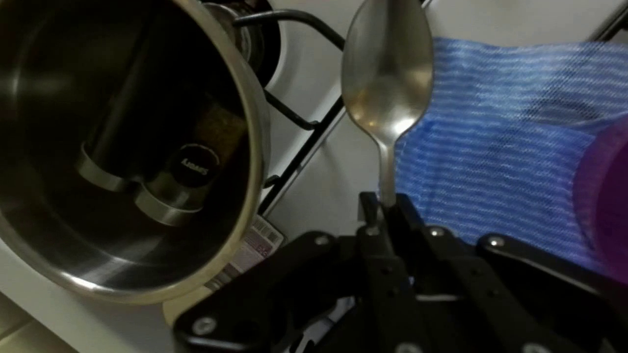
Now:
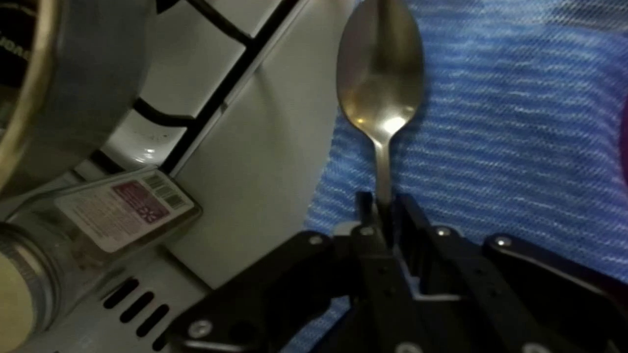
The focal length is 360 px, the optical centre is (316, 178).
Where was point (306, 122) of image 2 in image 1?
[359, 179]
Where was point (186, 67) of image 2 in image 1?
[271, 141]
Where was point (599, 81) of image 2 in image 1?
[558, 160]
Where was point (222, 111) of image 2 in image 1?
[298, 171]
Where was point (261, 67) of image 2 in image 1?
[325, 140]
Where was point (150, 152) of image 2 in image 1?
hidden
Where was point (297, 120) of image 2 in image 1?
[353, 178]
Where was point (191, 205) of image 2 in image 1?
[282, 238]
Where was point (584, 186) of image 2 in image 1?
[549, 228]
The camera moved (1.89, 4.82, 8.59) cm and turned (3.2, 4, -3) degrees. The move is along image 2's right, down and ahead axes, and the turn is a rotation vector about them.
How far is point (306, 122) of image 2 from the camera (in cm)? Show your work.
Match in image 1: (359, 179)
Lens distortion: small
Without the rotation = (359, 179) rotated by (-3.2, -4, 3) degrees = (333, 201)
Disparity in y = 201 - 122 = 79 px
Pixels from centre = 201 - 178 = 23 px
Depth = (focal length × move down - pixels from centre × move ahead) / disparity = (360 × 4.82 - 23 × 8.59) / 79 = (1735.2 - 197.57) / 79 = 1537.63 / 79 = 19.5 cm
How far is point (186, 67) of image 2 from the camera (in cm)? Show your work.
Match in image 1: (271, 141)
Lens distortion: small
Without the rotation = (271, 141) rotated by (-3.2, -4, 3) degrees = (247, 158)
Disparity in y = 158 - 67 = 91 px
Pixels from centre = 158 - 178 = -20 px
Depth = (focal length × move down - pixels from centre × move ahead) / disparity = (360 × 4.82 - (-20) × 8.59) / 91 = (1735.2 - (-171.8)) / 91 = 1907 / 91 = 21.0 cm
